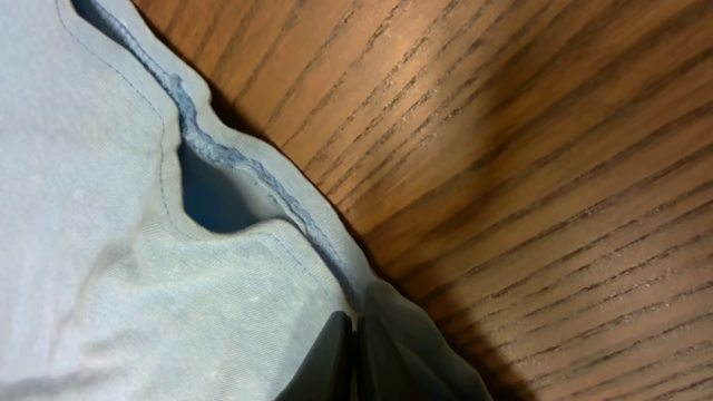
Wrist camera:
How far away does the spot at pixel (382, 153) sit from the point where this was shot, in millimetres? 102
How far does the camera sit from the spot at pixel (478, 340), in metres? 0.111
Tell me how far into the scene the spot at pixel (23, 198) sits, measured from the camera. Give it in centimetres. 15.8
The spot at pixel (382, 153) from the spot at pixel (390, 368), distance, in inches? 2.3
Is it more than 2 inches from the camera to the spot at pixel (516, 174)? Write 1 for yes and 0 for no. 1
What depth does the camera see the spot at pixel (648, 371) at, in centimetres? 9.9
